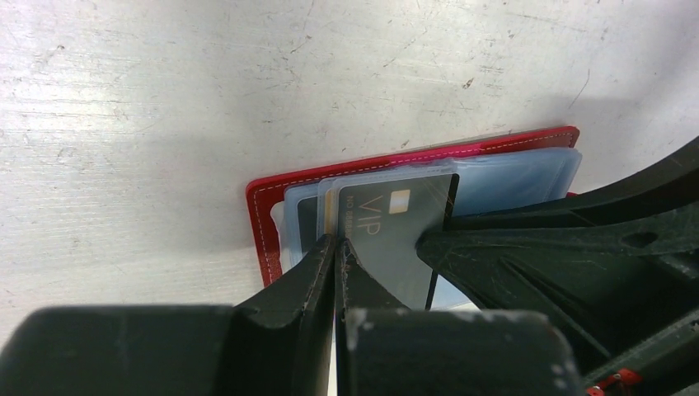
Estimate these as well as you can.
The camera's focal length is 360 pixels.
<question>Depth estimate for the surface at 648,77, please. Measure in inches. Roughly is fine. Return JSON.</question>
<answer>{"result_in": 7}</answer>
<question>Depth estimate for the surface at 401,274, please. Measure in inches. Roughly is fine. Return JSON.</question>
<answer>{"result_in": 7}</answer>
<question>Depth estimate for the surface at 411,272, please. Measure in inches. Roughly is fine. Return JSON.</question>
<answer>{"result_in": 7}</answer>
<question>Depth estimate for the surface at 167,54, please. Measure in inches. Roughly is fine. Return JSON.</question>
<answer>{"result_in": 4}</answer>
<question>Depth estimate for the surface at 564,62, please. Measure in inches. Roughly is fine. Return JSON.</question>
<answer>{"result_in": 6}</answer>
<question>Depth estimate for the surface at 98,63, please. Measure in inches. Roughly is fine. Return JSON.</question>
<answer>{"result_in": 4}</answer>
